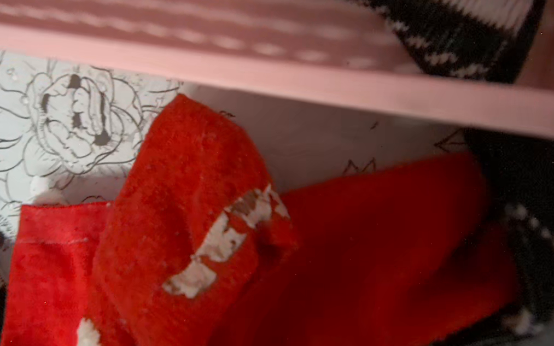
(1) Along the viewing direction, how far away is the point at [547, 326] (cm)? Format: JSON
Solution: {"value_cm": 10.8}
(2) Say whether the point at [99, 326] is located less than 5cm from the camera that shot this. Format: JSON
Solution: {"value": false}
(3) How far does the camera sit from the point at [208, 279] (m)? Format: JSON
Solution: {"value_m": 0.087}
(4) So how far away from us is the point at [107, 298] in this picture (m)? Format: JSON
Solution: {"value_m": 0.100}
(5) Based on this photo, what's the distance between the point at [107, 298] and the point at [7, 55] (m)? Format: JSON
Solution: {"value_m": 0.134}
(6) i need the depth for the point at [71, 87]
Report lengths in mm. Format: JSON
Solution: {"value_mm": 155}
